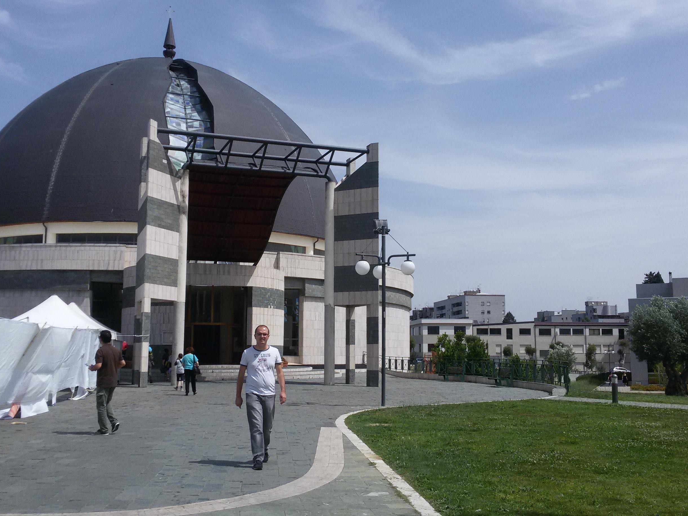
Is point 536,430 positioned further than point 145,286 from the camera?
No

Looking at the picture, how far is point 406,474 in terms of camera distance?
338 inches

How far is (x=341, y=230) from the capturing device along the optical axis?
32813 mm

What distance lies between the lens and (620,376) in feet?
232

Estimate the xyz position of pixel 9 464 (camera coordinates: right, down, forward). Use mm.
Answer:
(-4518, 2788, 9120)

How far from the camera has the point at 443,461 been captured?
31.2ft

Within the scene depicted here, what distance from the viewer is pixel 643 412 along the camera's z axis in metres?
17.7

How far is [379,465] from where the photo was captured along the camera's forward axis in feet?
30.2

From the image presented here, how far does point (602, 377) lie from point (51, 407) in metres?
54.5

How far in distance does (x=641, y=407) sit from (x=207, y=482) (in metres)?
15.5

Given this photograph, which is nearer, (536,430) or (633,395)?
(536,430)

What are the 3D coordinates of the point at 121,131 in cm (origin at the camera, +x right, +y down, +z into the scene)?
(-1483, -845, 4487)

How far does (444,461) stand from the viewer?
31.0ft

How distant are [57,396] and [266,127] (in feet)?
98.7

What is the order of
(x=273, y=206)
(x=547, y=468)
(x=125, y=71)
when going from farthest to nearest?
(x=125, y=71)
(x=273, y=206)
(x=547, y=468)

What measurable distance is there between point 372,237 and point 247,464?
76.2 feet

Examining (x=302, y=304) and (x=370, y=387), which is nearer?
(x=370, y=387)

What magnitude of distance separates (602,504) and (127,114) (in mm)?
44550

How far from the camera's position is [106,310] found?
1577 inches

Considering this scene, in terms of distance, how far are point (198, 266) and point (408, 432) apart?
2571 cm

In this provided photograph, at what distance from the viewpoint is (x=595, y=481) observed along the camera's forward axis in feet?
26.4

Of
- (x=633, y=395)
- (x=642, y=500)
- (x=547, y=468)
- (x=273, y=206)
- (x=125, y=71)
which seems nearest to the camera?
(x=642, y=500)

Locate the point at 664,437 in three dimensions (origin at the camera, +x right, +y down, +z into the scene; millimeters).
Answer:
(5720, 3211, 12000)
